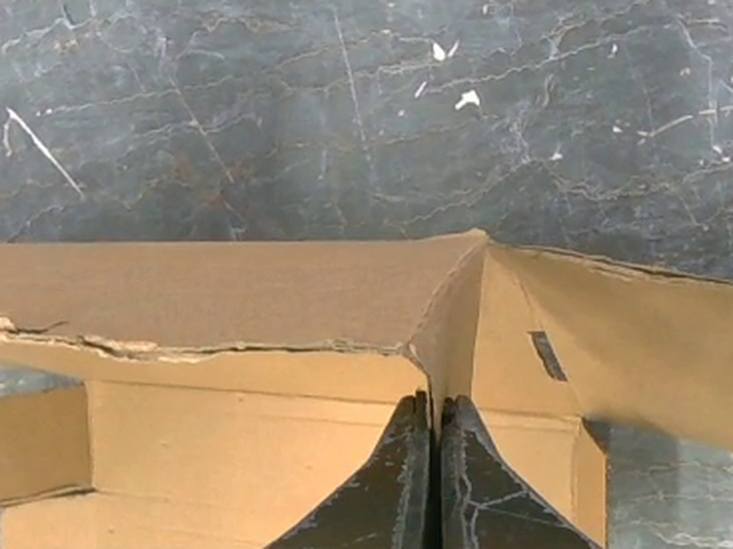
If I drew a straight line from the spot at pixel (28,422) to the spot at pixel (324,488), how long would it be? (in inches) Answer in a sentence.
Between the spot at pixel (28,422) and the spot at pixel (324,488), the distance is 5.9 in.
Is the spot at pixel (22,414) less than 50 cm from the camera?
Yes
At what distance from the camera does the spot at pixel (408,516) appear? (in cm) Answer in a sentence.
The spot at pixel (408,516) has a depth from the camera of 8.8 cm.
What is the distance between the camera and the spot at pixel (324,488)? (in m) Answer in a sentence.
The depth of the spot at pixel (324,488) is 0.369 m.
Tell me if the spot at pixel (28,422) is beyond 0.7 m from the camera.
No
